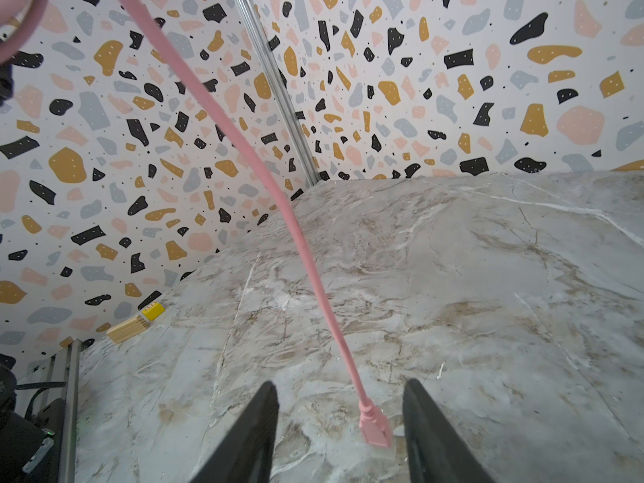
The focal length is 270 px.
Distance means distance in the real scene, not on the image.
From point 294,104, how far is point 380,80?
1.088 ft

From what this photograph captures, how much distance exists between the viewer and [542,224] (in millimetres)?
341

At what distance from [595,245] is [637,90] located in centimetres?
24.0

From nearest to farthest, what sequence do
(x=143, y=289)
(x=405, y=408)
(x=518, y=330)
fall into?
(x=405, y=408) → (x=518, y=330) → (x=143, y=289)

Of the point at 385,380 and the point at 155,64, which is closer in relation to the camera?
the point at 385,380

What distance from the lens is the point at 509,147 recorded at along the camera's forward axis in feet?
1.60

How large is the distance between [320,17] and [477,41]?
364 millimetres

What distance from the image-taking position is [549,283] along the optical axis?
0.27 metres

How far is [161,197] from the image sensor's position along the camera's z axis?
70.3 centimetres

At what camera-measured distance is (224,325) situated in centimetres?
45.0

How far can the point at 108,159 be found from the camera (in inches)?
25.10

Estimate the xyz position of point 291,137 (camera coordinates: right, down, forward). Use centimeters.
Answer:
(-9.7, -31.8, 89.2)

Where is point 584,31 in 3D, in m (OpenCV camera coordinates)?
(0.365, -0.273, 0.349)

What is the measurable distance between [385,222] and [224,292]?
1.102ft

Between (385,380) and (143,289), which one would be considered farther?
(143,289)

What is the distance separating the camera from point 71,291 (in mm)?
623

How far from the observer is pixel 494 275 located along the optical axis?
309mm
